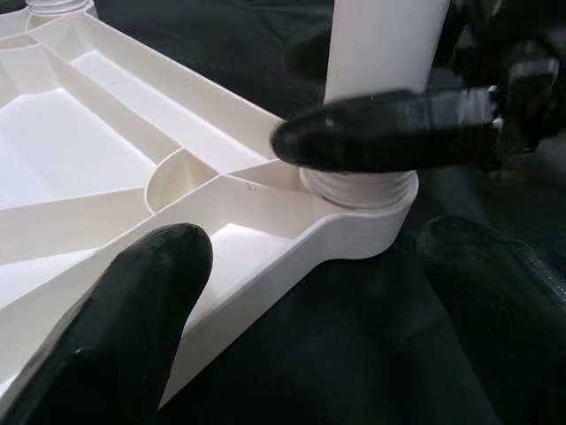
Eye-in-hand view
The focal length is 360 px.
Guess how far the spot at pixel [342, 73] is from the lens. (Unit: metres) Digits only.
0.125

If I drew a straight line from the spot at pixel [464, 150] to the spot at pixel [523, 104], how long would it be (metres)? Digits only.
0.022

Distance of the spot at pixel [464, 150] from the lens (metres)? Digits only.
0.108

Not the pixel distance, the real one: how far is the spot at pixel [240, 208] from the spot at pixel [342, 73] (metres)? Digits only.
0.079

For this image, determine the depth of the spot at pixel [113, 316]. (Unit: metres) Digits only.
0.061

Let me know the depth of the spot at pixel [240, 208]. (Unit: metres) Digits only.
0.174

